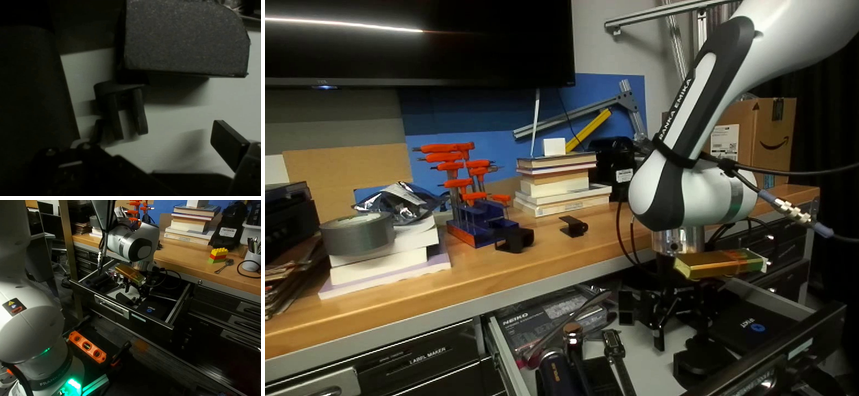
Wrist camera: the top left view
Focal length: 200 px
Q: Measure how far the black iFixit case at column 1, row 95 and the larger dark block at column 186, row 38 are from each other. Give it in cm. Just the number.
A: 12.4
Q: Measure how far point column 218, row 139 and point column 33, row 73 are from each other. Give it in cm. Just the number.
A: 14.1
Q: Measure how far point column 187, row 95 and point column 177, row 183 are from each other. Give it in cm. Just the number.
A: 10.4
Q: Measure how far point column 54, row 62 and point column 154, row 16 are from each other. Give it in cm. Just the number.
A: 7.5
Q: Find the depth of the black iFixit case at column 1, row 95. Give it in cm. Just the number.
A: 12.7
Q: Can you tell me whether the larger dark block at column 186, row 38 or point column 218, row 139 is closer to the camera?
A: larger dark block at column 186, row 38
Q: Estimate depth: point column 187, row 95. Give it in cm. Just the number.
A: 18.0
